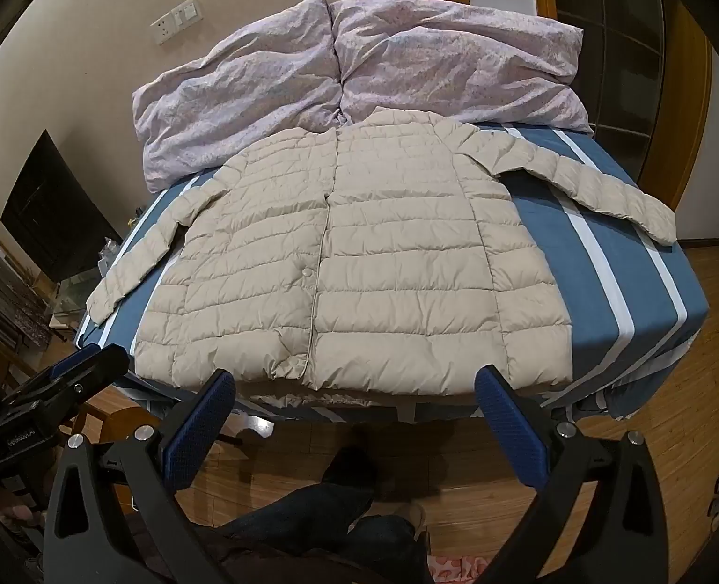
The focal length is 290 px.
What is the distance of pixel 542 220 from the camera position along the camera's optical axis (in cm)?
32.7

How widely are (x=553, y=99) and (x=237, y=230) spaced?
0.71m

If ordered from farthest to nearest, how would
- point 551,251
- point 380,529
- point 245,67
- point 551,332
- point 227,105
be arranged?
point 227,105 → point 245,67 → point 380,529 → point 551,251 → point 551,332

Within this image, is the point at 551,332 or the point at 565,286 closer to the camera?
the point at 551,332

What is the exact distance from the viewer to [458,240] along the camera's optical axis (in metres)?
0.30

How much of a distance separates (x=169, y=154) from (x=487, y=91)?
815mm

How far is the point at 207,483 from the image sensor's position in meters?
0.88

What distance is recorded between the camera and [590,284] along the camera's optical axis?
260 millimetres

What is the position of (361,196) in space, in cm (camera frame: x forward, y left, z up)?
(37.5, -0.3, 12.9)

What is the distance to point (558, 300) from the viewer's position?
9.10 inches

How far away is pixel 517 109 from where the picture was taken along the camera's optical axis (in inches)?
17.94

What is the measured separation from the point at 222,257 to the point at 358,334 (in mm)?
238

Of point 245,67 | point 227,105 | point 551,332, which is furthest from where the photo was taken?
point 227,105

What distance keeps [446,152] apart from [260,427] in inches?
42.98

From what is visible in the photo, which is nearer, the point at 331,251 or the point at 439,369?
the point at 439,369

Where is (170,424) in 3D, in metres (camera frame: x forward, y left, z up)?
(0.071, 0.060, -0.043)

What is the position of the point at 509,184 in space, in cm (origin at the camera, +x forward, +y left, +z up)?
(37.7, -23.0, 16.4)

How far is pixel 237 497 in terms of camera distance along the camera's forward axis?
831mm

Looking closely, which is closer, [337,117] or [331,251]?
[331,251]

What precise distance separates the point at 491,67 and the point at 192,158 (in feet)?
2.48

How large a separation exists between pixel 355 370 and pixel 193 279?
0.910 feet

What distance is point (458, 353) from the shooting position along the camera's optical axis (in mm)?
238

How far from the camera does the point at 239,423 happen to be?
3.334 feet
